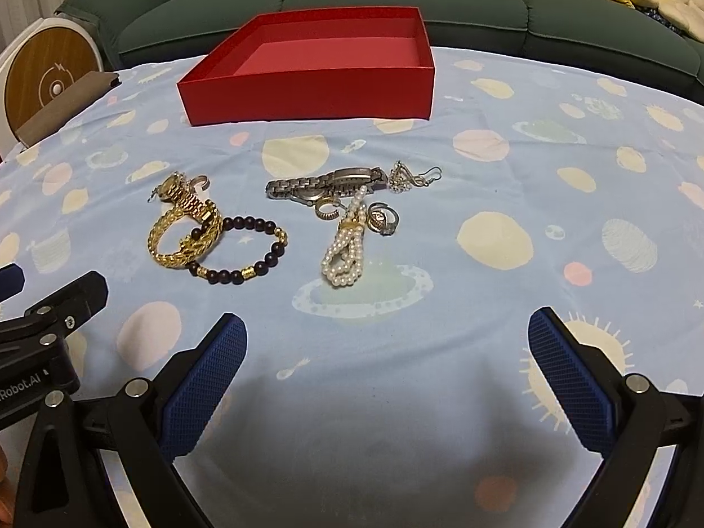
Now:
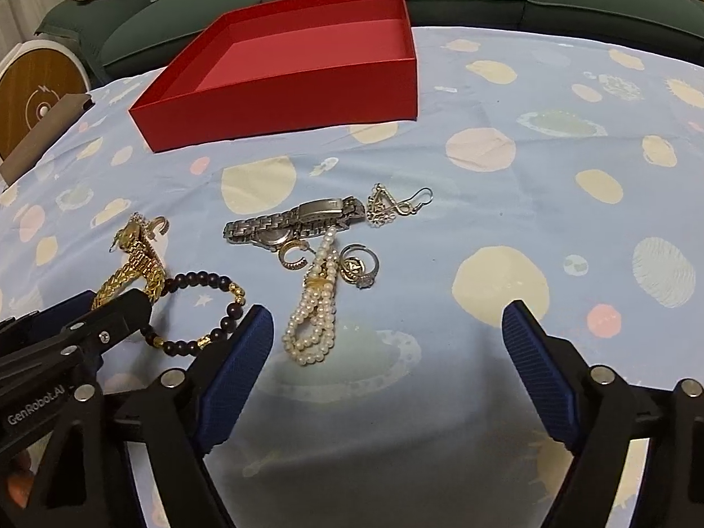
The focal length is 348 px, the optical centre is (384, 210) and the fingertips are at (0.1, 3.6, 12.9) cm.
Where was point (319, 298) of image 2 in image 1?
[351, 237]
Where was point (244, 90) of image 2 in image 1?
[282, 79]
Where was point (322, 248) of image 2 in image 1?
[353, 204]
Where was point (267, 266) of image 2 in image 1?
[304, 216]
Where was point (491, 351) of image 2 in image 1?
[490, 285]
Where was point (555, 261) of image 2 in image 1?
[538, 227]
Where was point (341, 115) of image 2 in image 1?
[365, 110]
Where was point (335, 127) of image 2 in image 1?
[360, 118]
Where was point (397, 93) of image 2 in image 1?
[415, 96]
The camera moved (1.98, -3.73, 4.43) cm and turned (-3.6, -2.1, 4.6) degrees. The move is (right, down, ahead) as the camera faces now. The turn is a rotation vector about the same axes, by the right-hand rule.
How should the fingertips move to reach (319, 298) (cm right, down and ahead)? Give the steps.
Match in image 1: (351, 237)
Lens distortion: small
With the camera's turn undone = (351, 237) rotated by (3.6, 2.1, -4.6) degrees = (365, 217)
Disparity in y = 217 - 298 = -81 px
Pixels from centre = 217 - 210 = 7 px
Depth = (focal length * move down - pixels from centre * move ahead) / disparity = (348 * (-3.73) - 7 * 4.43) / (-81) = (-1298.04 - 31.01) / (-81) = -1329.05 / (-81) = 16.4 cm
Right of the camera: about -3.2 cm
Down from the camera: about 4.3 cm
From the fingertips = (right, down, depth) - fingertips = (-3.2, 4.3, 16.4) - (0.1, 3.6, 12.9) = (-3.3, 0.7, 3.5) cm
Would the fingertips close on that exact spot? no
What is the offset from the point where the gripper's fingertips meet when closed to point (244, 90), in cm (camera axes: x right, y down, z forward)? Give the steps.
Match in image 1: (282, 79)
Lens distortion: too large to triangulate
Depth by eye: about 22.5 cm
Right of the camera: about -10.1 cm
Down from the camera: about -8.6 cm
From the fingertips = (right, down, depth) - fingertips = (-10.1, -8.6, 22.5) - (0.1, 3.6, 12.9) = (-10.2, -12.2, 9.6) cm
Would the fingertips close on that exact spot? no
